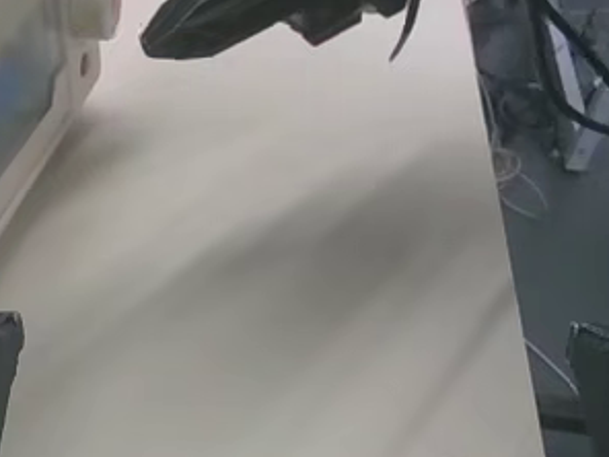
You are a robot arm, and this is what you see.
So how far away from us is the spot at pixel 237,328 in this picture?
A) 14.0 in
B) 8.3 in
A) 14.0 in
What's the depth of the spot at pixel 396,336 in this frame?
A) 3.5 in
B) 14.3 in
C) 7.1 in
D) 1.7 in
B) 14.3 in
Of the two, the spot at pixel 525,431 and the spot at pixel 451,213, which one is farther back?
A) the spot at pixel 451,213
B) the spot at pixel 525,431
A) the spot at pixel 451,213
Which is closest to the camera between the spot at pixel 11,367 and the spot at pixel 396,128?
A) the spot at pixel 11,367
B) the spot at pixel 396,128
A) the spot at pixel 11,367
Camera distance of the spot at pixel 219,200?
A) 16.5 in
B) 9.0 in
A) 16.5 in
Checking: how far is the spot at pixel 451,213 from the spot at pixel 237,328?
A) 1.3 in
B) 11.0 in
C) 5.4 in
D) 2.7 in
C) 5.4 in
